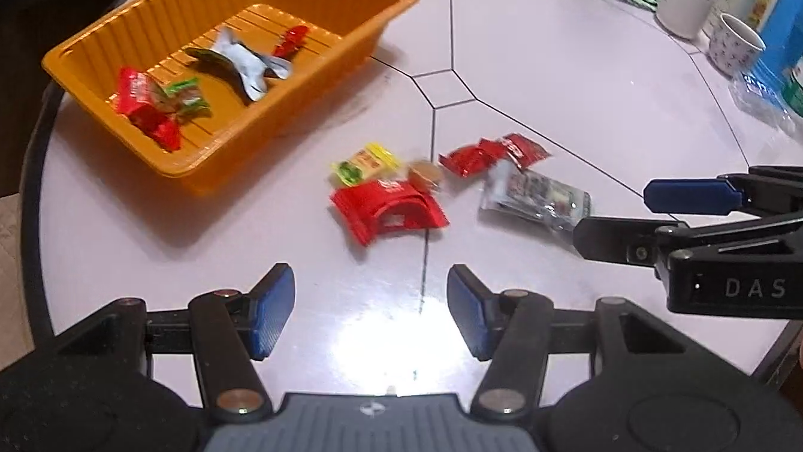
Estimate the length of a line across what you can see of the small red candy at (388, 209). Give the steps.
Physical size: about 3.4 cm
Edge pixels: (382, 180), (394, 231)
Size in pixels = sqrt((394 - 382)^2 + (231 - 180)^2) = 52 px
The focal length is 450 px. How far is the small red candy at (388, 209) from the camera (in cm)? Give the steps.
Depth = focal length * physical size / size in pixels = 450 * 3.4 / 52 = 29.4 cm
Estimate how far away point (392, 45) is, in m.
0.442
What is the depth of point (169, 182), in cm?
31.2
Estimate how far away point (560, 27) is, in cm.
50.6
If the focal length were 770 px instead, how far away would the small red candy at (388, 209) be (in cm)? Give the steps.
Depth = focal length * physical size / size in pixels = 770 * 3.4 / 52 = 50.3 cm
